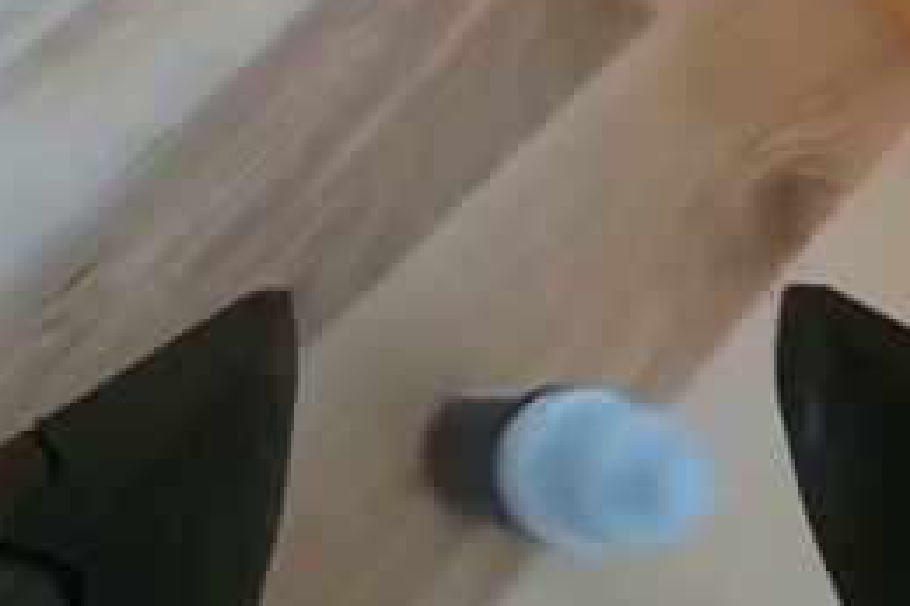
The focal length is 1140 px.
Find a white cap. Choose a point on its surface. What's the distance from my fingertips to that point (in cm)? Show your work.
Where the fingertips would meet: pixel (546, 347), depth ≈ 11.0 cm
White cap: pixel (600, 471), depth ≈ 12.0 cm
Forward = object depth - fingertip depth = 12.0 - 11.0 = 1.0 cm
Right of the fingertips ≈ 0.7 cm
Down from the fingertips ≈ 1.5 cm
Straight-line distance = sqrt(forward^2 + right^2 + down^2) = sqrt(1.0^2 + 0.7^2 + 1.5^2) = 1.9 cm
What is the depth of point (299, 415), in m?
0.148
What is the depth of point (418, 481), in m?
0.152
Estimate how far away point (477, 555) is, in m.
0.153
